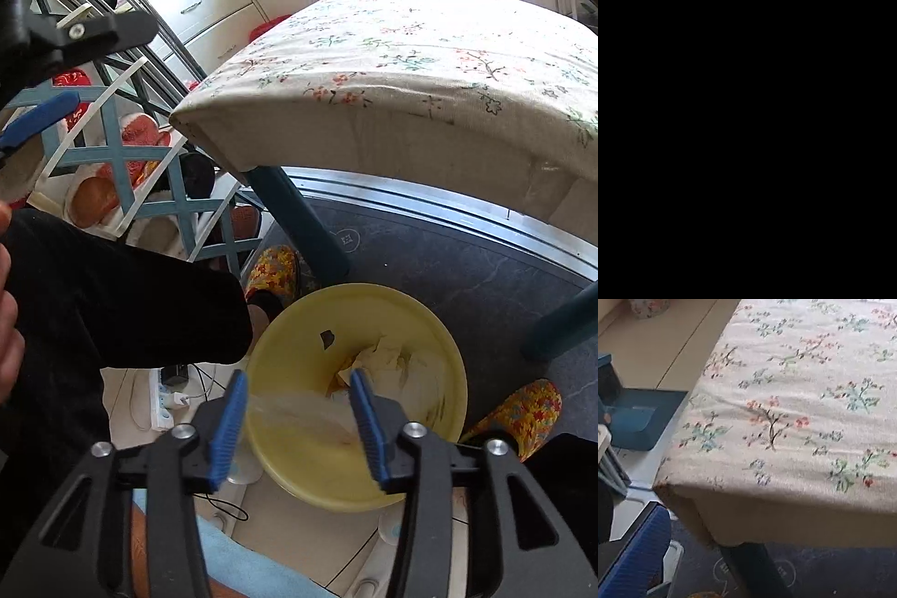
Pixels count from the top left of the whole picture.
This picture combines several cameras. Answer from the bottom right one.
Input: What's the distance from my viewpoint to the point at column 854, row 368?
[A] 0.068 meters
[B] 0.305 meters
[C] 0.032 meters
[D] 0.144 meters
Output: [B] 0.305 meters
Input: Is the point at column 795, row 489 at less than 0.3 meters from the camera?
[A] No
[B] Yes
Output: [B] Yes
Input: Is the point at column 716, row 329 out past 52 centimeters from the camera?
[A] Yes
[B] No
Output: [A] Yes
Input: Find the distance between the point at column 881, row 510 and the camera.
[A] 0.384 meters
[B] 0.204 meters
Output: [B] 0.204 meters
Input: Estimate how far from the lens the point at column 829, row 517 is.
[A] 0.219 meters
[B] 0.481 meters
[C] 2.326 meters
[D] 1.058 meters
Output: [A] 0.219 meters
